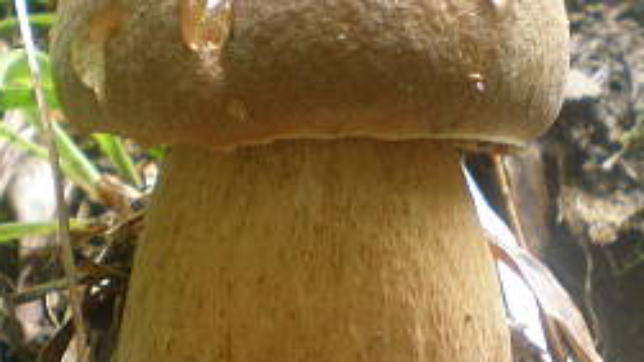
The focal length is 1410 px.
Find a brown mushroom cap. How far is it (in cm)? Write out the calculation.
Location: (311, 3)
Opposite edges: (65, 3), (563, 8)
Apparent size = √((563 - 65)² + (8 - 3)²) = 498 px
Actual size ≈ 6.3 cm
Distance = focal length · actual size / apparent size = 1410 · 6.3 / 498 = 17.8 cm
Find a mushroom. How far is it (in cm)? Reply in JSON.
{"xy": [314, 245], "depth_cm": 19.6}
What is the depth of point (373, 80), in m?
0.176
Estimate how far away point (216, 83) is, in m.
0.176
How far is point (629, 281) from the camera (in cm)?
27.5
